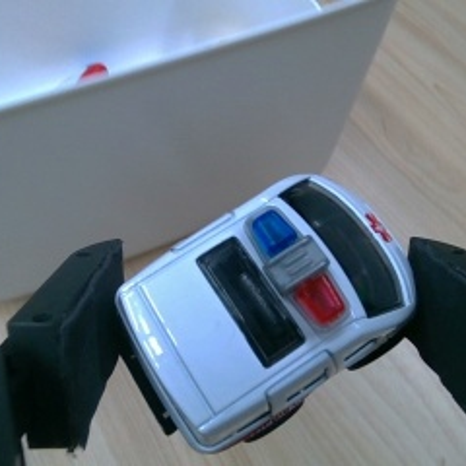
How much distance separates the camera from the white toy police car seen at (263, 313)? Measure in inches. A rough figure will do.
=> approx. 3 in
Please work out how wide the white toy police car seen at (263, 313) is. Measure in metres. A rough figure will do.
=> approx. 0.04 m
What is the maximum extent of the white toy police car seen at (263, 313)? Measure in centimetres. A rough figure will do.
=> approx. 5 cm
